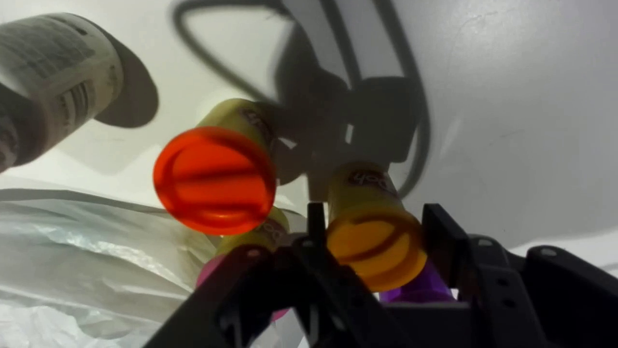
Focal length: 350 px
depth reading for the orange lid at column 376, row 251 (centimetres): 16.3
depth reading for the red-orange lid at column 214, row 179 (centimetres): 15.0
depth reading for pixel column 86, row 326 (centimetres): 19.1
